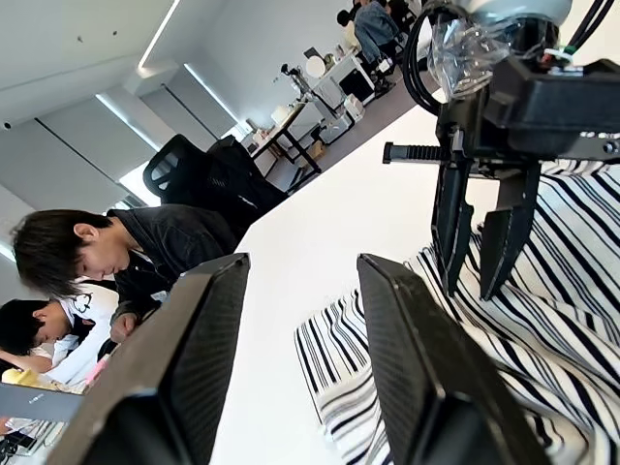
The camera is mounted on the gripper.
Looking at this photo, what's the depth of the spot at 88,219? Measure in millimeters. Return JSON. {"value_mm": 886}
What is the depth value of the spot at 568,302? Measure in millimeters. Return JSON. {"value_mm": 170}
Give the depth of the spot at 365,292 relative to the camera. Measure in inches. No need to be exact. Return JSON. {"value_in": 4}
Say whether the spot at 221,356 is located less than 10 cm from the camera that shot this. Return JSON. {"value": true}
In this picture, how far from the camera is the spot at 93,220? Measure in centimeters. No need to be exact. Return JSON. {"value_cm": 90}
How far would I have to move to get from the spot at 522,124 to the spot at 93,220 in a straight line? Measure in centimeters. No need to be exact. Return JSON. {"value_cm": 108}
